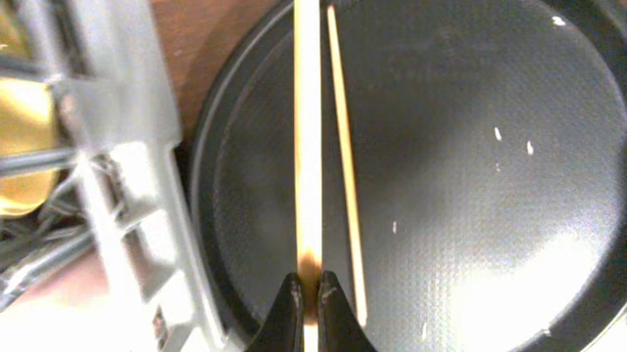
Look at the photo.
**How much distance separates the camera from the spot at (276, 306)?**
It's roughly 7.2 cm from the lens.

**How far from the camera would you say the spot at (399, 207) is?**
That's 25.2 cm.

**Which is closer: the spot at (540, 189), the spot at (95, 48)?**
The spot at (95, 48) is closest.

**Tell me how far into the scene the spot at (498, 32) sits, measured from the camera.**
The spot at (498, 32) sits about 23.0 cm away.

